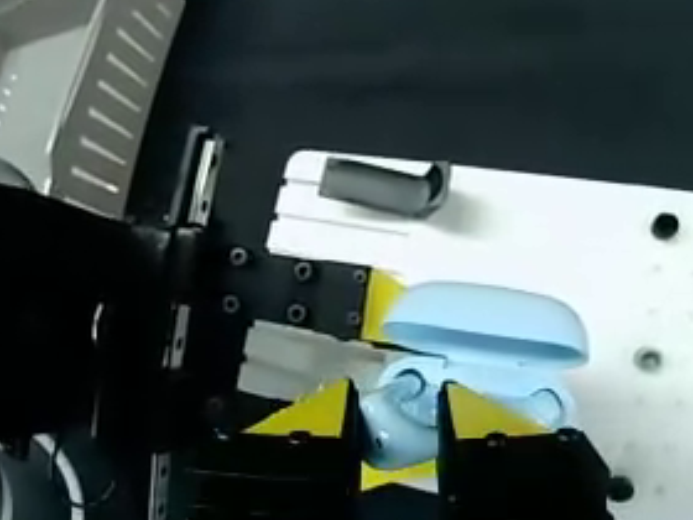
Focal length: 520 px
What is the distance between the open lid @ (486, 323) and the small light blue earbud @ (402, 434), measured point to point?
3.0 cm
Longest side of the open lid @ (486, 323) — how long?
4.3 cm
I'd like the distance from the camera to the open lid @ (486, 323).
10.9 cm
